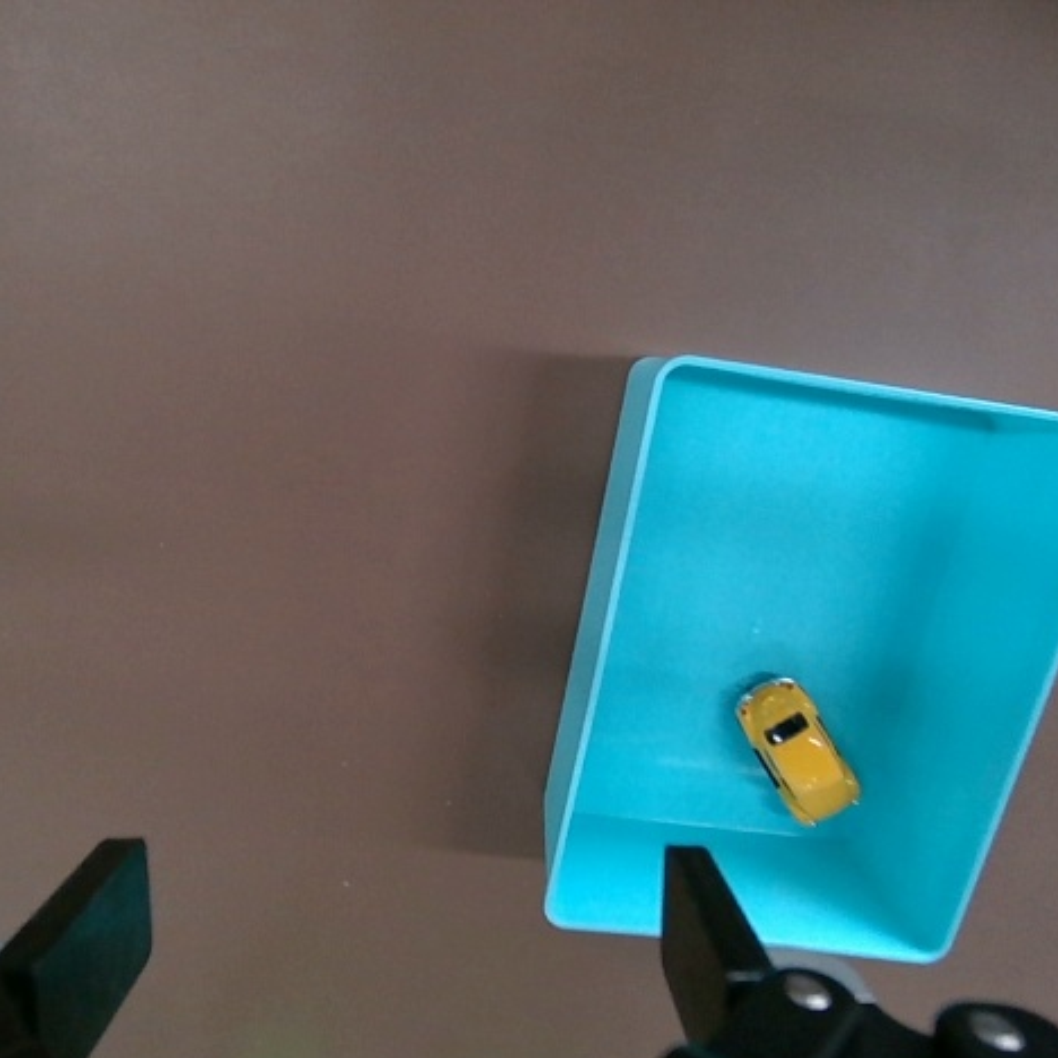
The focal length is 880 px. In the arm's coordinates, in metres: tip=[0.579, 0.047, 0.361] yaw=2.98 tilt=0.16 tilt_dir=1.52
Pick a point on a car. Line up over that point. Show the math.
Car: at (778, 717)
Going straight down, the gripper lands at: (435, 482)
Offset right in the image ≈ 0.207 m
Offset up in the image ≈ -0.144 m
Image right, in the arm's axes = (cos(yaw), sin(yaw)) = (cos(2.98), sin(2.98)) = (-0.987, 0.161)
Image up, in the arm's axes = (-sin(yaw), cos(yaw)) = (-0.161, -0.987)
Move = offset right × image right + offset up × image up = 0.207 × (-0.987, 0.161) + (-0.144) × (-0.161, -0.987) = (-0.181, 0.175) m
Goal = tip + move = (0.579, 0.047) + (-0.181, 0.175) = (0.398, 0.222) m
Distance to move = √((-0.181)² + 0.175²) = 0.252 m
Lined up before moving (within 0.02 m)? 0.252 ≥ 0.02, so no
